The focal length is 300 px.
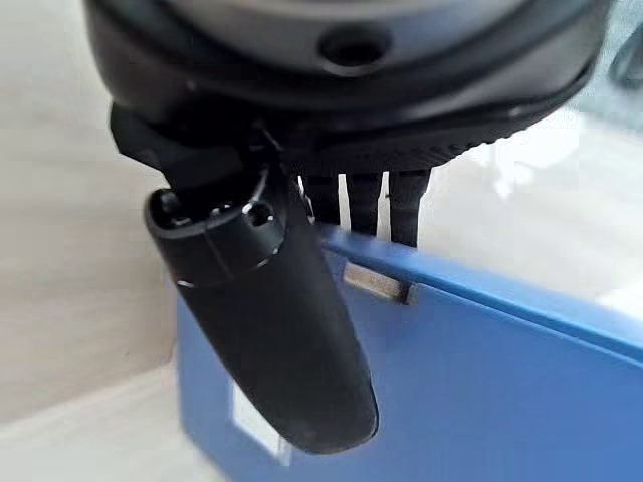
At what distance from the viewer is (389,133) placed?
0.057 metres

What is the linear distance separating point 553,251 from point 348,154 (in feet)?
0.482

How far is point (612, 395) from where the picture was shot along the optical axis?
0.087m

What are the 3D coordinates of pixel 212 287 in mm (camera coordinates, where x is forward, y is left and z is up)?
(62, 22, -7)

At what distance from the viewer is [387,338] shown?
0.120m

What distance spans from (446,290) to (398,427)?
67 mm

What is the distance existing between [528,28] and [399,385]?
0.388 ft

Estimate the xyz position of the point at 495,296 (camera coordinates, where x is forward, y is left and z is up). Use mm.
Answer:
(95, -55, -14)

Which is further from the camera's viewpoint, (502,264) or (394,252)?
(502,264)

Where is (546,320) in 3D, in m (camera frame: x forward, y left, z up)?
(0.090, -0.067, -0.021)

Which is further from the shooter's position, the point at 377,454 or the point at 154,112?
the point at 377,454

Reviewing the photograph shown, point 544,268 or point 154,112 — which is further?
point 544,268

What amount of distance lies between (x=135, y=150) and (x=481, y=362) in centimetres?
11.7

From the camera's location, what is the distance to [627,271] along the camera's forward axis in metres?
0.136

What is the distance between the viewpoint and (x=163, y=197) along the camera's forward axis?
61 mm

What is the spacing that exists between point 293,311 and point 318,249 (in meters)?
0.015

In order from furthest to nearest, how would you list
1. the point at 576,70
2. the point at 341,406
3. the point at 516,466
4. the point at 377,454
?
the point at 377,454
the point at 516,466
the point at 341,406
the point at 576,70

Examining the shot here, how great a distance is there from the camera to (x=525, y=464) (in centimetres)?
10.5

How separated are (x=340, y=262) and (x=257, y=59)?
0.084 metres

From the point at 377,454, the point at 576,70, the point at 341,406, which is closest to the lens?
the point at 576,70

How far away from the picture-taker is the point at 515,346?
0.324 feet

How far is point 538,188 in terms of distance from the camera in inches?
6.43

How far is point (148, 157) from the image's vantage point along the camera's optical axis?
57 mm
